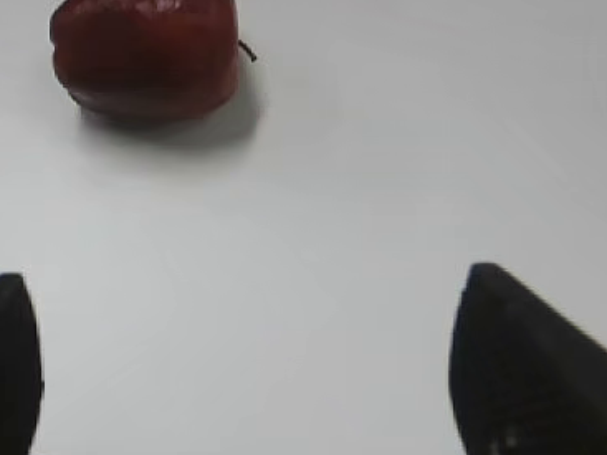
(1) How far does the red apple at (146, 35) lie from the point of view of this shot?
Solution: 314 mm
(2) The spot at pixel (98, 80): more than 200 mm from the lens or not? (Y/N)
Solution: Y
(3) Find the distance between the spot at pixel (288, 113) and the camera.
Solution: 375 mm
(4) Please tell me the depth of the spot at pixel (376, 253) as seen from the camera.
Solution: 351 mm
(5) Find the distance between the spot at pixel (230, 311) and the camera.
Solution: 335 mm
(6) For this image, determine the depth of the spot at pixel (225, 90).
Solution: 339 mm
